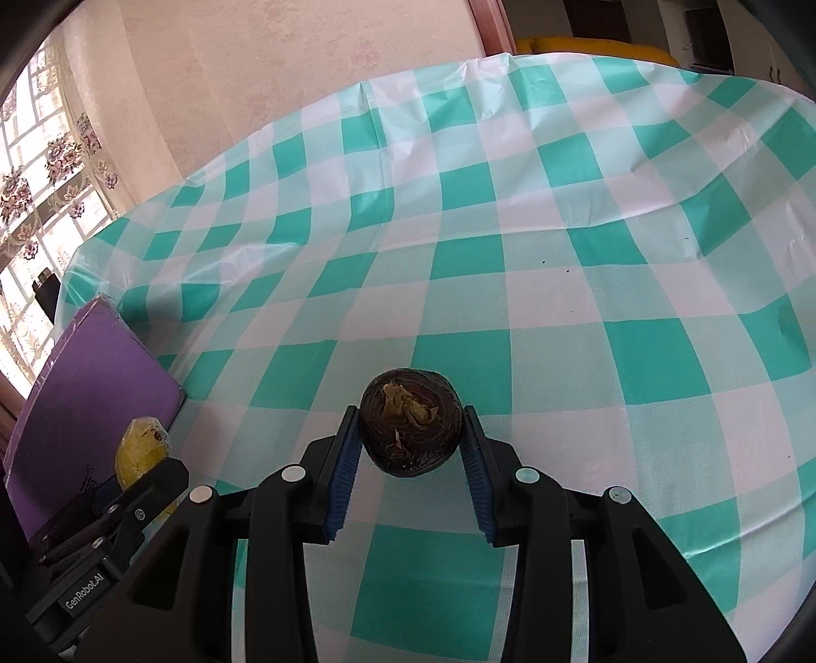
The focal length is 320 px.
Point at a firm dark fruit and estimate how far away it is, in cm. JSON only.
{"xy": [409, 410], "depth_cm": 10.6}
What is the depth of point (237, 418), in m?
0.19
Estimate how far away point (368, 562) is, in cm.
10.9
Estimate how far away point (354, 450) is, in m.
0.10
